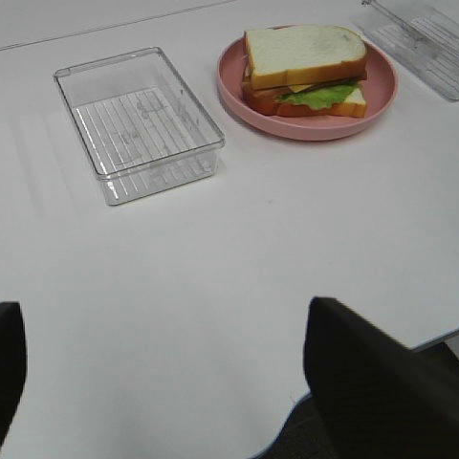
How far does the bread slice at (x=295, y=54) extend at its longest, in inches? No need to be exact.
5 in.

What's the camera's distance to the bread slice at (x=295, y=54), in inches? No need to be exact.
The camera is 21 in from the bread slice at (x=295, y=54).

